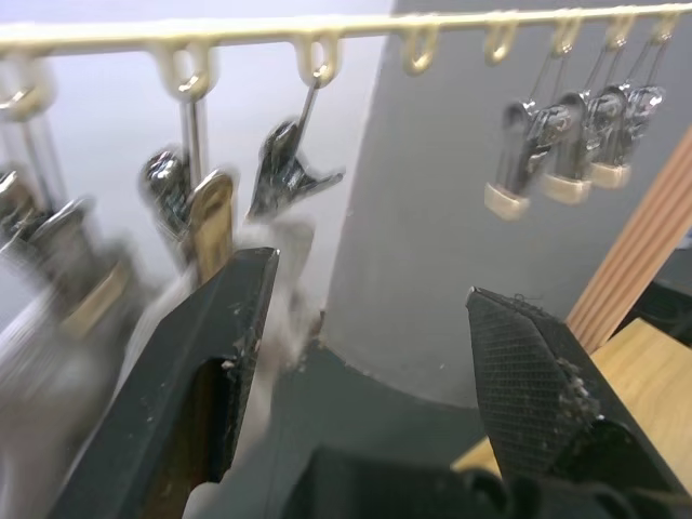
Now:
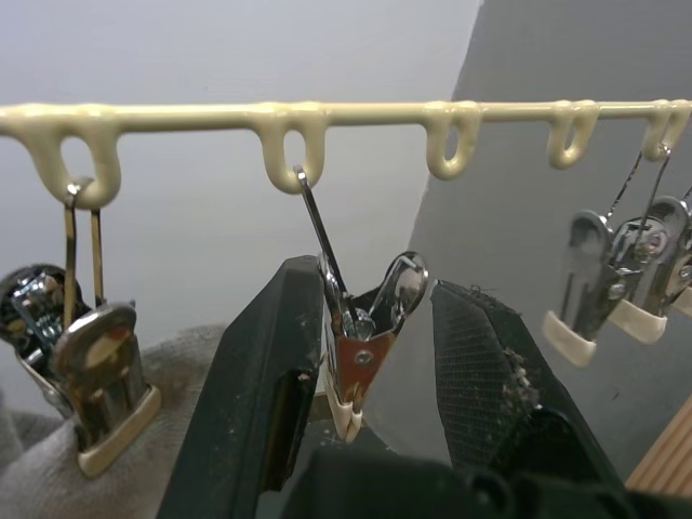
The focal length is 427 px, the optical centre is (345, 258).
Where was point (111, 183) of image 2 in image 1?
moved
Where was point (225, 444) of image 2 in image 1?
on the gripper
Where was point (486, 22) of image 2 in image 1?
out of view
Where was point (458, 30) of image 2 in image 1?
out of view
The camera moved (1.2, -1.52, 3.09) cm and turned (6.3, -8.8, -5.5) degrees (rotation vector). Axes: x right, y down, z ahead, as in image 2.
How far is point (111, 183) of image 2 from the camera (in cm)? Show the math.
Same point in image 1: it moved, so can't triangulate
Depth by eye ≈ 10.1 cm
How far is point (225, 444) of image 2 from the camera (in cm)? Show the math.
Same point in image 1: it moves with the camera, so can't triangulate
Depth by eye ≈ 5.6 cm
